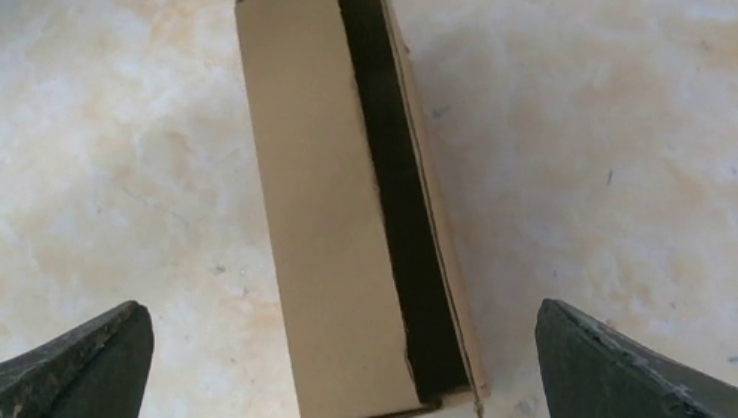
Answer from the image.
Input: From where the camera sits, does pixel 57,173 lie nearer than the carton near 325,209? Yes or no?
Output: No
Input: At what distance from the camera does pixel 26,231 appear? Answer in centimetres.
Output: 37.3
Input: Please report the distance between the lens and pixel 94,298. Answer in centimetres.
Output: 35.4
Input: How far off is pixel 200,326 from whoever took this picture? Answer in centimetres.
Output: 33.8
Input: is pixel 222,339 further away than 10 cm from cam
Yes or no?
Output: Yes
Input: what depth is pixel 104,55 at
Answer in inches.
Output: 15.5
